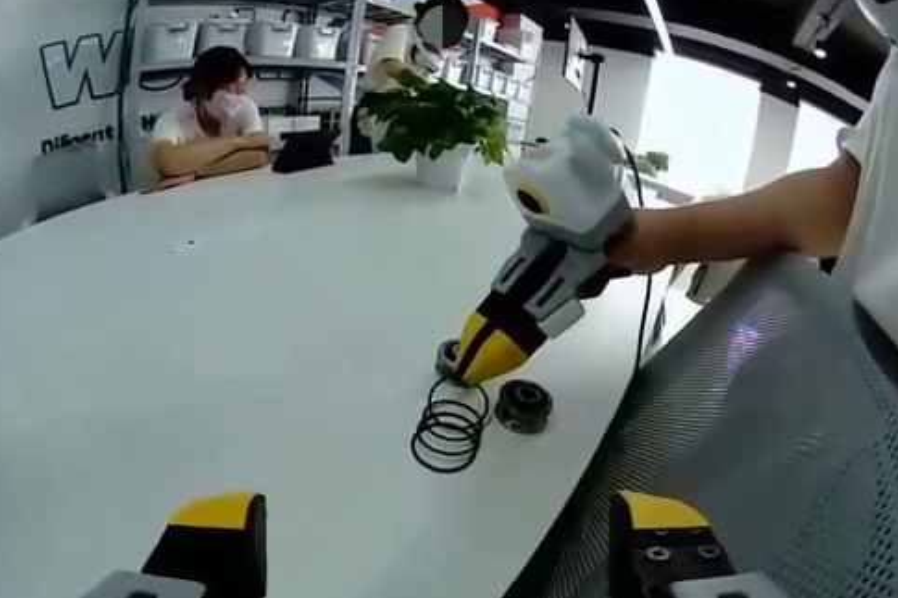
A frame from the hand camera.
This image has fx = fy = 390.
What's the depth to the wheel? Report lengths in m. 0.273
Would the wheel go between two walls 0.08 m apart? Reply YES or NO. YES
